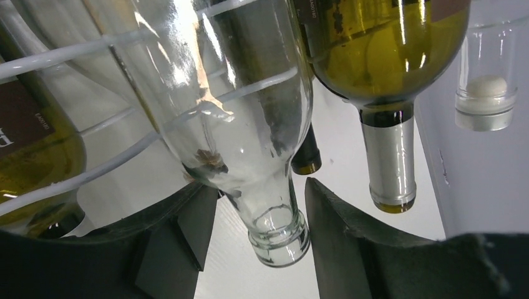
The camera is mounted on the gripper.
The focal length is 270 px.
left or right the dark labelled bottle near (37, 143) ... Left.
the dark labelled bottle near (37, 143) depth ... 12.2 cm.
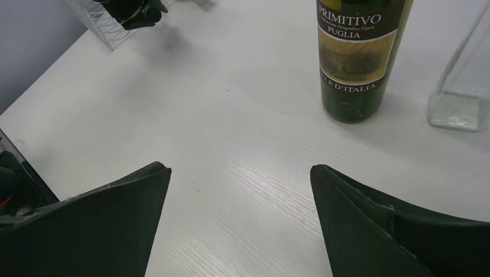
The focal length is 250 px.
left or right the labelled bottle near (358, 57) ... Right.
the labelled bottle near (358, 57) depth ... 21.7 cm.
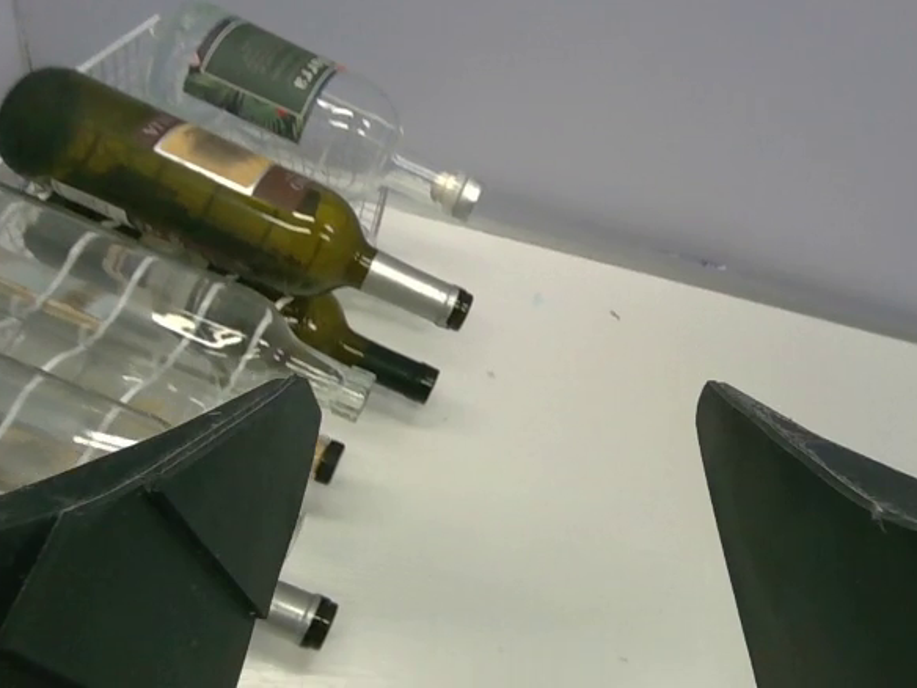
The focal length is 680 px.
left or right the dark green wine bottle near (197, 193) ... Left.
the dark green wine bottle near (197, 193) depth ... 40.3 cm.
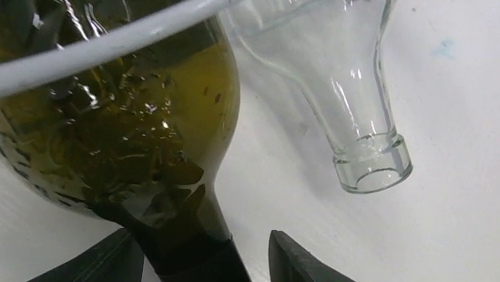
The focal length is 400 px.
left or right the rack near (7, 70) ... Left.
the rack near (7, 70) depth ... 8.3 cm.
